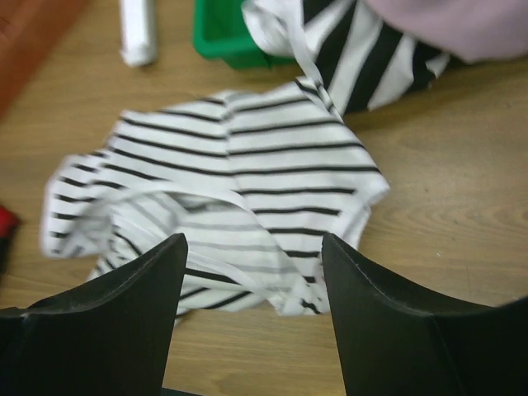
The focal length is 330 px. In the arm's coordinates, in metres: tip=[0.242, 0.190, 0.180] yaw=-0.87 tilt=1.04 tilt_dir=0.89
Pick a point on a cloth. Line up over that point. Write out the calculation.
Cloth: pixel (475, 30)
Spot straight below the gripper: (298, 242)
Gap right in the picture ≈ 0.117 m
Gap up in the picture ≈ 0.122 m
Picture right, in the arm's axes = (cos(yaw), sin(yaw)) = (cos(-0.87), sin(-0.87)) = (0.645, -0.764)
Picture up, in the arm's axes = (-sin(yaw), cos(yaw)) = (0.764, 0.645)
Move = gap right × picture right + gap up × picture up = 0.117 × (0.645, -0.764) + 0.122 × (0.764, 0.645) = (0.169, -0.011) m
Target = tip + move = (0.242, 0.190) + (0.169, -0.011) = (0.411, 0.179) m
Length of the move = √(0.169² + (-0.011)²) = 0.169 m
Already lined up (within 0.02 m)? 0.169 ≥ 0.02, so no
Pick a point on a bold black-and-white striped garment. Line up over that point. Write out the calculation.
Bold black-and-white striped garment: pixel (252, 173)
Spot straight below the gripper: (298, 242)
Gap right in the picture ≈ -0.043 m
Gap up in the picture ≈ 0.060 m
Picture right, in the arm's axes = (cos(yaw), sin(yaw)) = (cos(-0.87), sin(-0.87)) = (0.645, -0.764)
Picture up, in the arm's axes = (-sin(yaw), cos(yaw)) = (0.764, 0.645)
Move = gap right × picture right + gap up × picture up = -0.043 × (0.645, -0.764) + 0.060 × (0.764, 0.645) = (0.018, 0.072) m
Target = tip + move = (0.242, 0.190) + (0.018, 0.072) = (0.260, 0.262) m
Length of the move = √(0.018² + 0.072²) = 0.074 m
Already lined up (within 0.02 m)? 0.074 ≥ 0.02, so no
